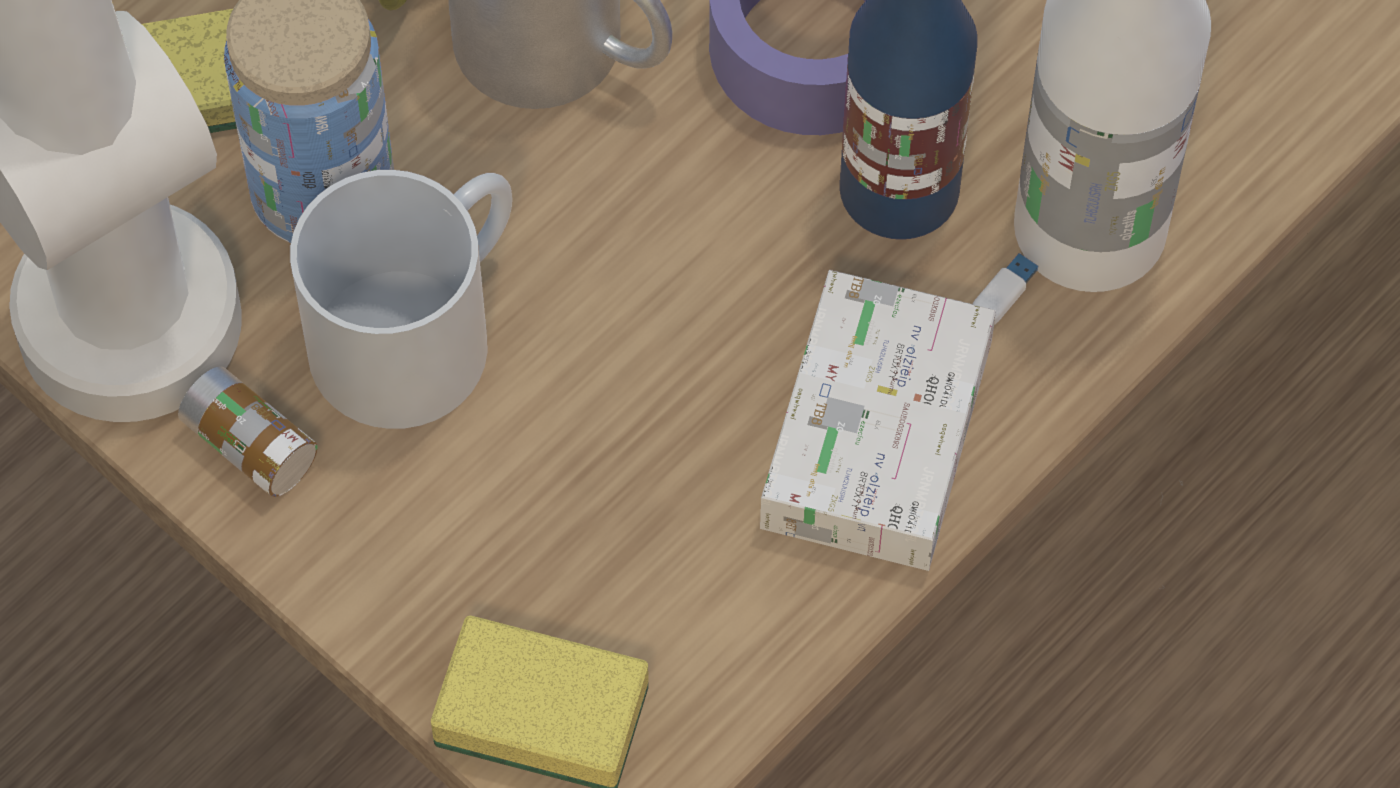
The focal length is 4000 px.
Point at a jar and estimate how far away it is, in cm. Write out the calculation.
Pixel: (304, 101)
Edges: (236, 125), (385, 104)
Span in the image = √((385 − 236)² + (125 − 104)²) = 150 px
Physical span ≈ 7.1 cm
Depth = focal length × physical span ÷ span in the image = 4000 × 7.1 ÷ 150 = 189.3 cm
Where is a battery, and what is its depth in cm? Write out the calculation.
Pixel: (247, 431)
Edges: (192, 385), (302, 476)
Span in the image = √((302 − 192)² + (476 − 385)²) = 143 px
Physical span ≈ 6.8 cm
Depth = focal length × physical span ÷ span in the image = 4000 × 6.8 ÷ 143 = 190.2 cm
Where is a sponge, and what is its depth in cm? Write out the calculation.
Pixel: (540, 703)
Edges: (445, 678), (635, 728)
Span in the image = √((635 − 445)² + (728 − 678)²) = 196 px
Physical span ≈ 9.1 cm
Depth = focal length × physical span ÷ span in the image = 4000 × 9.1 ÷ 196 = 185.7 cm
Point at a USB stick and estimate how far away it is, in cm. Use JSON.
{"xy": [1007, 286], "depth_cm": 195.4}
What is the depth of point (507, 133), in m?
2.005
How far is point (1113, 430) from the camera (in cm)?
298.9
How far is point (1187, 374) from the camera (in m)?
3.011
